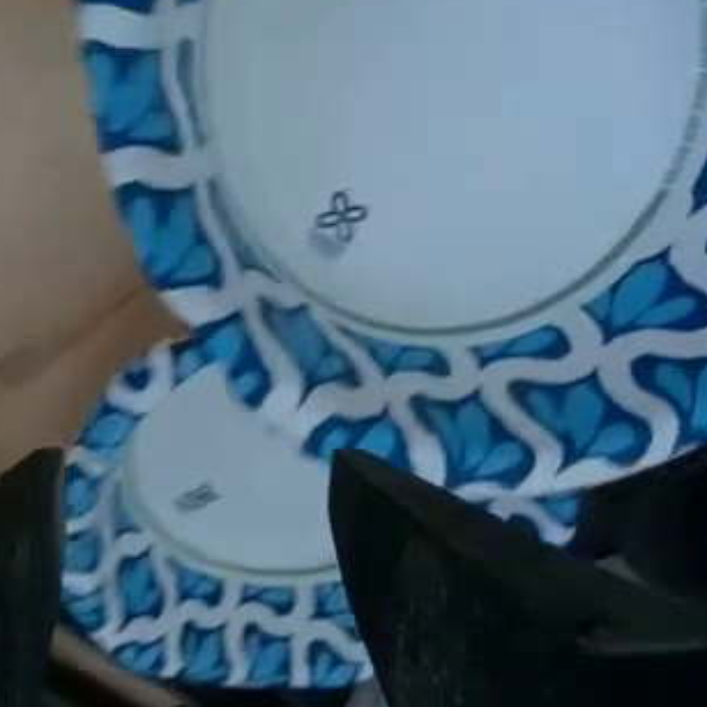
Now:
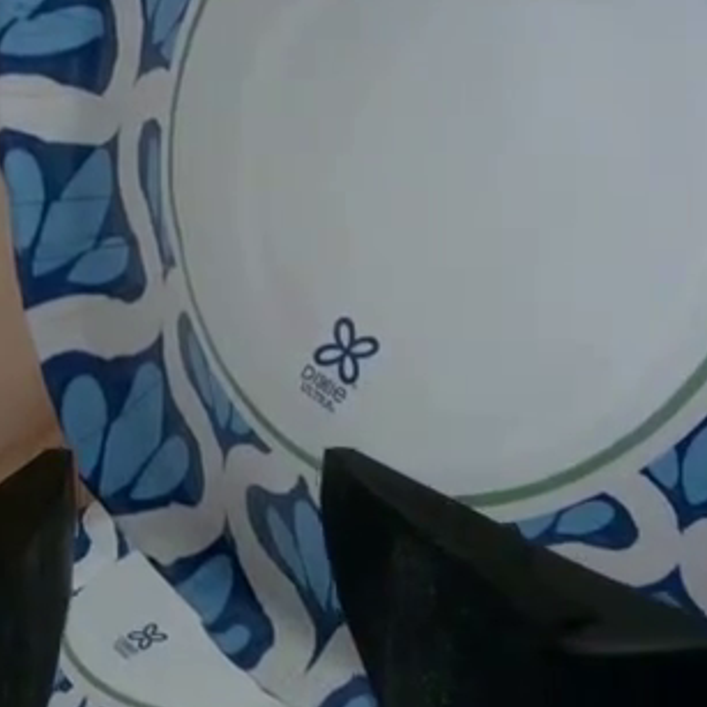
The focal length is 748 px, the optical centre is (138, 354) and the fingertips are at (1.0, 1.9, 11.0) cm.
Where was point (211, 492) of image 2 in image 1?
[230, 286]
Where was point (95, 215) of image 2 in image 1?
[147, 95]
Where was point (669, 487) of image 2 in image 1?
[600, 316]
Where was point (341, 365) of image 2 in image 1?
[339, 227]
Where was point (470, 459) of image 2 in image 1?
[448, 298]
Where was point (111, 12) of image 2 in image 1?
out of view
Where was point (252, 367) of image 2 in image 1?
[268, 229]
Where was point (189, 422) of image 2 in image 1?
[214, 243]
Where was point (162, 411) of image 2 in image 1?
[193, 229]
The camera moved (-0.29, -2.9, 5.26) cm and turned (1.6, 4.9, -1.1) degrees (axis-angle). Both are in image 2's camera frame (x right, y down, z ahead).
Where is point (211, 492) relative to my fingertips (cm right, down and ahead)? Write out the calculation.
Match in image 1: (230, 286)
Lens distortion: small
Without the rotation = (230, 286) rotated by (-1.6, -4.9, 1.1) degrees = (167, 309)
Disparity in y = 309 - 492 = -183 px
Pixels from centre = 309 - 354 = -45 px
Depth = (focal length × move down - pixels from centre × move ahead) / disparity = (748 × (-2.9) - (-45) × 5.26) / (-183) = (-2169.2 - (-236.7)) / (-183) = -1932.5 / (-183) = 10.6 cm
Right of the camera = (x - centre x) × depth / focal length = (211 - 138) × 10.6 / 748 = 1.0 cm
Down from the camera = (y - centre y) × depth / focal length = (492 - 354) × 10.6 / 748 = 2.0 cm
Offset = (right, down, depth) - fingertips = (1.0, 2.0, 10.6) - (1.0, 1.9, 11.0) = (0.0, 0.1, -0.4) cm
Would the fingertips close on that exact spot? yes
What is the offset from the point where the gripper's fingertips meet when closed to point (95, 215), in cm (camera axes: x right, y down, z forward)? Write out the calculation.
Match in image 1: (147, 95)
Lens distortion: small
Without the rotation = (147, 95) rotated by (-1.6, -4.9, 1.1) degrees = (88, 117)
Disparity in y = 117 - 215 = -98 px
Pixels from centre = 117 - 354 = -237 px
Depth = (focal length × move down - pixels from centre × move ahead) / disparity = (748 × (-2.9) - (-237) × 5.26) / (-98) = (-2169.2 - (-1246.62)) / (-98) = -922.58 / (-98) = 9.4 cm
Right of the camera = (x - centre x) × depth / focal length = (95 - 138) × 9.4 / 748 = -0.5 cm
Down from the camera = (y - centre y) × depth / focal length = (215 - 354) × 9.4 / 748 = -1.7 cm
Offset = (right, down, depth) - fingertips = (-0.5, -1.7, 9.4) - (1.0, 1.9, 11.0) = (-1.5, -3.6, -1.6) cm
Would the fingertips close on that exact spot? no
